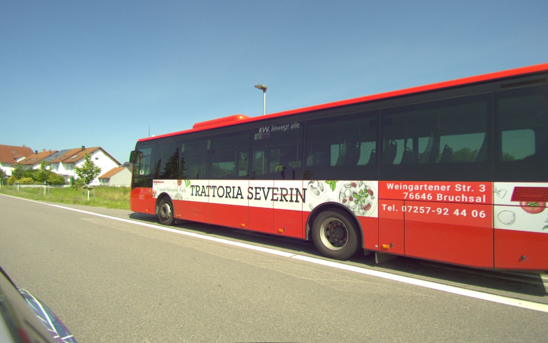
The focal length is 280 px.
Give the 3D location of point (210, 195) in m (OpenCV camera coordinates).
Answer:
(-1.58, 0.64, 7.64)

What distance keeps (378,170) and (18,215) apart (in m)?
14.2

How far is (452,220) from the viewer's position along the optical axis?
13.3ft

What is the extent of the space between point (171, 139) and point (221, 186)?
311 cm

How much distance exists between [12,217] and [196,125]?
348 inches

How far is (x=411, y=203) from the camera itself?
444 centimetres

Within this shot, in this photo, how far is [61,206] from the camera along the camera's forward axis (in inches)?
632

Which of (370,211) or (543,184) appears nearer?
(543,184)

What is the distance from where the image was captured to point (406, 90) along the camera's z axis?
15.3 ft

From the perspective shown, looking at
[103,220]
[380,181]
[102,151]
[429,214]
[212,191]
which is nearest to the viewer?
[429,214]

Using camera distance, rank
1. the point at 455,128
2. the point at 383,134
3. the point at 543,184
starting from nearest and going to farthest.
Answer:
1. the point at 543,184
2. the point at 455,128
3. the point at 383,134

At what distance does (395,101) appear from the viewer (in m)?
4.74

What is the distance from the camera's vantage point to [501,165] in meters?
3.75

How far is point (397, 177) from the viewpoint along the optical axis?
4.60 meters

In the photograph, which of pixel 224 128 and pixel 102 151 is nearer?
pixel 224 128

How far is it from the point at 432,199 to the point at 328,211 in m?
2.21

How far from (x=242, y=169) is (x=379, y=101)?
344 centimetres

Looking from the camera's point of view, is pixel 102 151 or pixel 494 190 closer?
pixel 494 190

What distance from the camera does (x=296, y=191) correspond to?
583cm

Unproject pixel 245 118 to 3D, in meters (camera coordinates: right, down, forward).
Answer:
(-0.60, -1.25, 7.07)

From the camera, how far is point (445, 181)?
416 centimetres

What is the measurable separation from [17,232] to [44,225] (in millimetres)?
1258

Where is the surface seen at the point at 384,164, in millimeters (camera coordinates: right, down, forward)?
(1920, -98, 4776)
